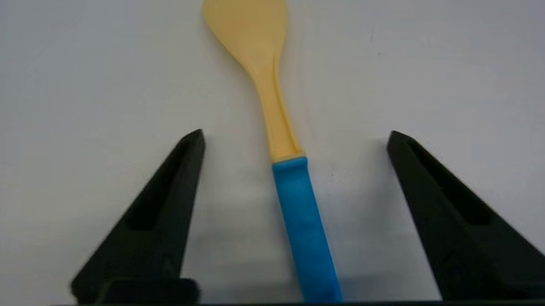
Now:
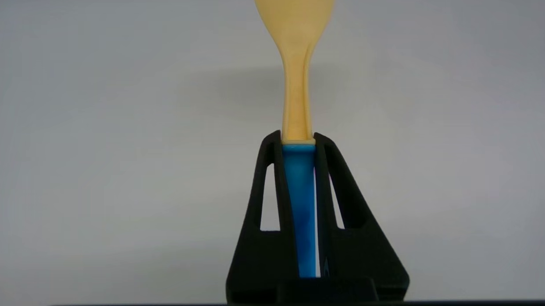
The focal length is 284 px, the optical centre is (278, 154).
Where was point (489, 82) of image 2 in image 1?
out of view
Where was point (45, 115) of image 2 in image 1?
out of view
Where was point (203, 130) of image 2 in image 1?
[139, 71]
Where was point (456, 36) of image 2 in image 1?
out of view
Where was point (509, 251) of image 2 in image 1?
out of view
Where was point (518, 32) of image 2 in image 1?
out of view
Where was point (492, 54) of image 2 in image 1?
out of view
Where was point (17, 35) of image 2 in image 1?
out of view
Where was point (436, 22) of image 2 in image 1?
out of view
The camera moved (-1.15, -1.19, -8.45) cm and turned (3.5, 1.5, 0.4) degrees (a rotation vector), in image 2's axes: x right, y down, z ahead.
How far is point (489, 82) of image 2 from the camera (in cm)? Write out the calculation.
Same point in image 1: out of view, so can't triangulate
Depth ≈ 25.0 cm
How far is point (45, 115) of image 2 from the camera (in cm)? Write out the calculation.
Same point in image 1: out of view, so can't triangulate
Depth ≈ 21.4 cm
